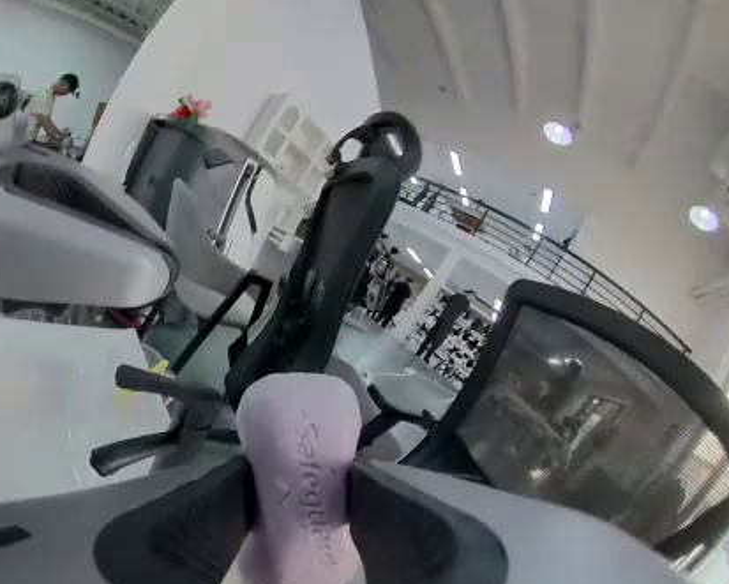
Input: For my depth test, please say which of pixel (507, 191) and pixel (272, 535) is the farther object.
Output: pixel (507, 191)
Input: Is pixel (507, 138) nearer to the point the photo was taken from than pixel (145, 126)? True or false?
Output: false
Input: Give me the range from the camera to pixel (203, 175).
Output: ~1011 mm
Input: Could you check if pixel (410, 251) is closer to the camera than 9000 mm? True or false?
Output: true
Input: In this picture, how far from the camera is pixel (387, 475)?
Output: ~76 mm
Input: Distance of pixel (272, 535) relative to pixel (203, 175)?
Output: ~1306 mm
